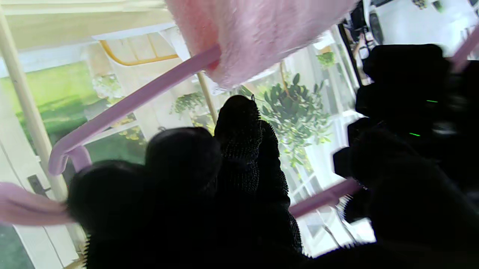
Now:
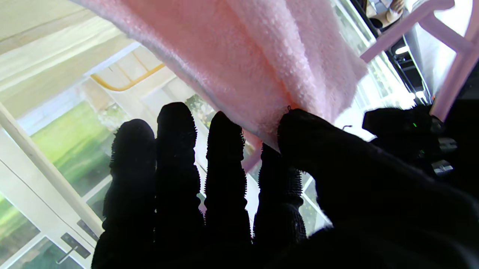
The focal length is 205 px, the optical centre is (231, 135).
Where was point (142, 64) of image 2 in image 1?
[153, 49]
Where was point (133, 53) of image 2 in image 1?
[148, 36]
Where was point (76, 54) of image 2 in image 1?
[97, 12]
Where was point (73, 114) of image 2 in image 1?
[68, 70]
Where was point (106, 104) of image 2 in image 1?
[105, 72]
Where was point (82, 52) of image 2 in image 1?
[103, 13]
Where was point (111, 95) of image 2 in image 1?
[113, 65]
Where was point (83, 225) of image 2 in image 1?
[33, 182]
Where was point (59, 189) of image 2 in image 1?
[29, 125]
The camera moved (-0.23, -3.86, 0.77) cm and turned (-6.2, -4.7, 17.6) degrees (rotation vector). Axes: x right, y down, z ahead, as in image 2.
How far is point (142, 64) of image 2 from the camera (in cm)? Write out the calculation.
Match in image 1: (153, 49)
Lens distortion: small
Corrected for the turn = (153, 49) rotated by (6.2, 4.7, -17.6) degrees = (143, 51)
Parallax in y = 51 - 64 = -13 px
Pixels from centre = 51 - 135 = -84 px
Depth = (focal length · move down - pixels from centre · move ahead) / parallax = (205 · (-3.86) - (-84) · 0.77) / (-13) = (-791.3 - (-64.68)) / (-13) = -726.62 / (-13) = 55.9 cm
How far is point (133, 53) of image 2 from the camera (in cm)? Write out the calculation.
Match in image 1: (148, 36)
Lens distortion: small
Corrected for the turn = (148, 36) rotated by (6.2, 4.7, -17.6) degrees = (134, 40)
Parallax in y = 40 - 53 = -13 px
Pixels from centre = 40 - 135 = -95 px
Depth = (focal length · move down - pixels from centre · move ahead) / parallax = (205 · (-3.86) - (-95) · 0.77) / (-13) = (-791.3 - (-73.15)) / (-13) = -718.15 / (-13) = 55.2 cm
